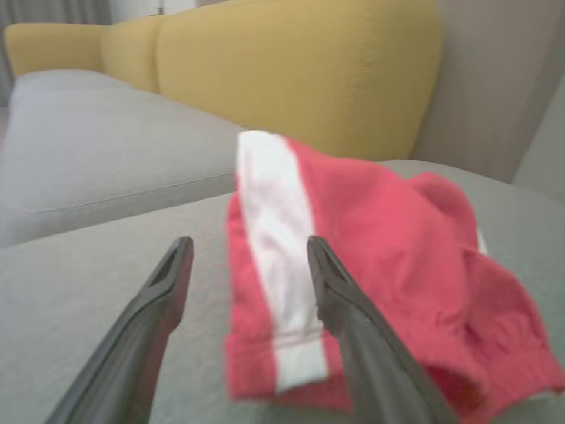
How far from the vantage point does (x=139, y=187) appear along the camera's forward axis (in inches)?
16.60

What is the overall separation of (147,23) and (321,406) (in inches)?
66.61

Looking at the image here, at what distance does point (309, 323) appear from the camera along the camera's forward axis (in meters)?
0.109

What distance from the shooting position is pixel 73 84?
4.034 ft

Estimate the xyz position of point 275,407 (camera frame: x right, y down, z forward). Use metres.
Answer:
(-0.003, 0.090, 0.127)

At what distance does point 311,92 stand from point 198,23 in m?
0.613

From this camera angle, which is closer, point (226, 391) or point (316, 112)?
point (226, 391)

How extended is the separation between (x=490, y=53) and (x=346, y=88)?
1.142 ft

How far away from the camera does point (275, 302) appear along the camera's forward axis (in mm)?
112

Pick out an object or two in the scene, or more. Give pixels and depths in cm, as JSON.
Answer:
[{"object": "garment", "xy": [391, 252], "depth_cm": 12.5}, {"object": "yellow backrest", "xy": [296, 71], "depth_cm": 66.2}]

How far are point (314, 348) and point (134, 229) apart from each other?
21.0cm

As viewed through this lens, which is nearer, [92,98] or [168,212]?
[168,212]

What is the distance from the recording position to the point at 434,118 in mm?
780

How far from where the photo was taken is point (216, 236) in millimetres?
247

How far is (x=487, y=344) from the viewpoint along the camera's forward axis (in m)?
0.143

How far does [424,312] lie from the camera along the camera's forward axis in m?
0.114

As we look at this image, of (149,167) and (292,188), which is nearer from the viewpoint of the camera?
(292,188)

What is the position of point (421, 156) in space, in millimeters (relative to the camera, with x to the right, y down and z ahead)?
(370, -147, 818)
